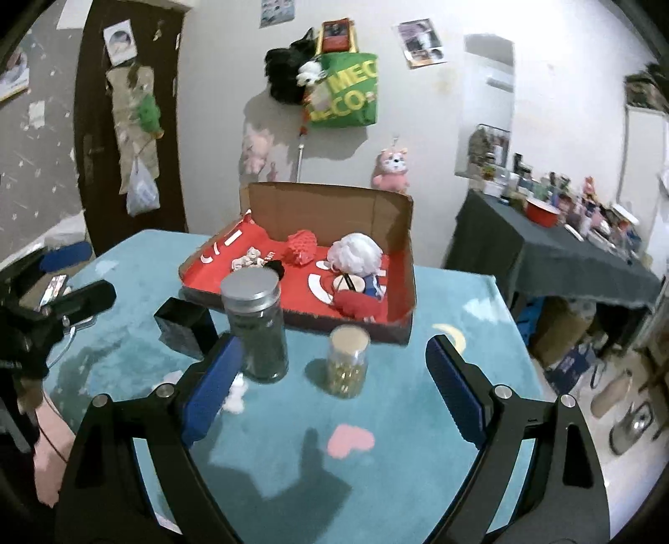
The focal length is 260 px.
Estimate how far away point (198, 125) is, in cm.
130.7
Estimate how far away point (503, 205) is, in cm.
94.3
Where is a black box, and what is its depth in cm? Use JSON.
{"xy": [183, 327], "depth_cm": 25.1}
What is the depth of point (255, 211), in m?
0.556
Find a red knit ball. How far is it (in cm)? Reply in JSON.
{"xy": [301, 247], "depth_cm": 46.7}
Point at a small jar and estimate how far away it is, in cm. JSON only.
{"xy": [346, 362], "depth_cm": 22.7}
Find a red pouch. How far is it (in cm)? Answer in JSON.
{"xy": [356, 303], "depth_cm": 35.8}
